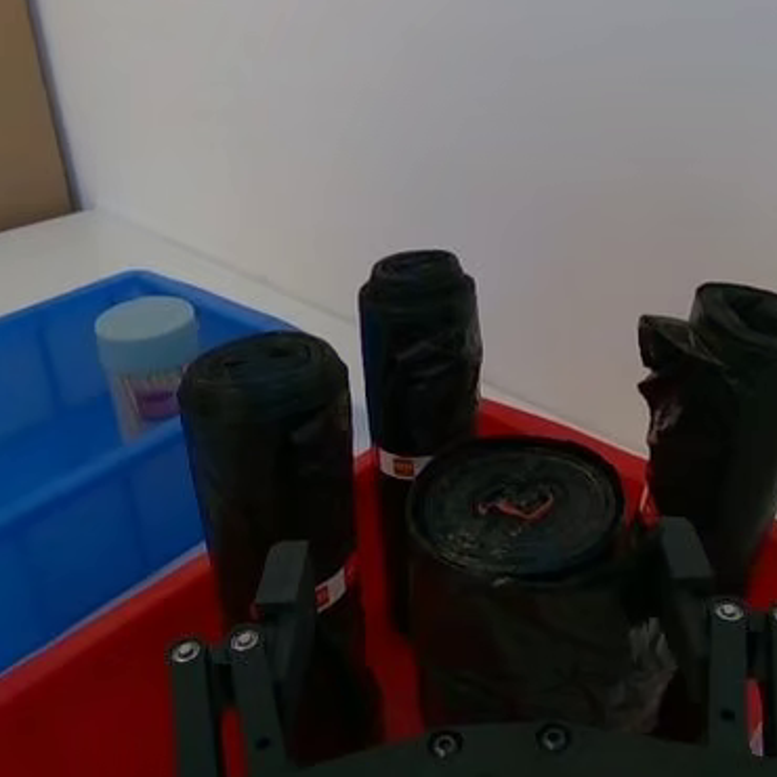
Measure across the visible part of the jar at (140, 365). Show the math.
True size ≈ 4.9 cm
Endpoints: (106, 376), (202, 348)
Apparent size = √((202 − 106)² + (376 − 348)²) = 100 px
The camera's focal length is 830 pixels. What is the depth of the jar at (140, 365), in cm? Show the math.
Distance from the camera = focal length × true size / apparent size = 830 × 4.9 / 100 = 40.7 cm
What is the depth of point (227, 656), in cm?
14.1
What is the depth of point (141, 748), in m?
0.277
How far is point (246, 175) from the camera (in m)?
0.639
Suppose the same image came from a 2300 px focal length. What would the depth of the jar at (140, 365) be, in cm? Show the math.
Distance from the camera = focal length × true size / apparent size = 2300 × 4.9 / 100 = 112.7 cm
